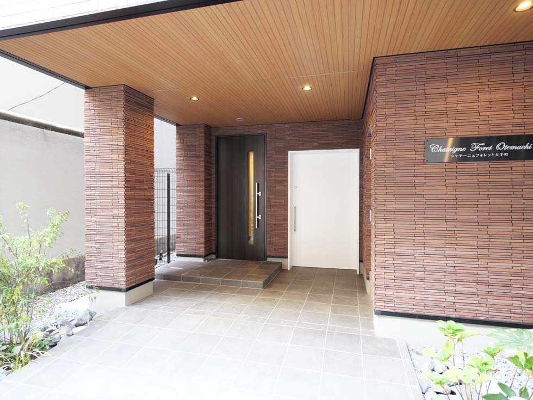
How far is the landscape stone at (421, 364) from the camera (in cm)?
241.9
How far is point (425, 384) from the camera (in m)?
2.141
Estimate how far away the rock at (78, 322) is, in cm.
314.1
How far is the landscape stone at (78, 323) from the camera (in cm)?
314.1
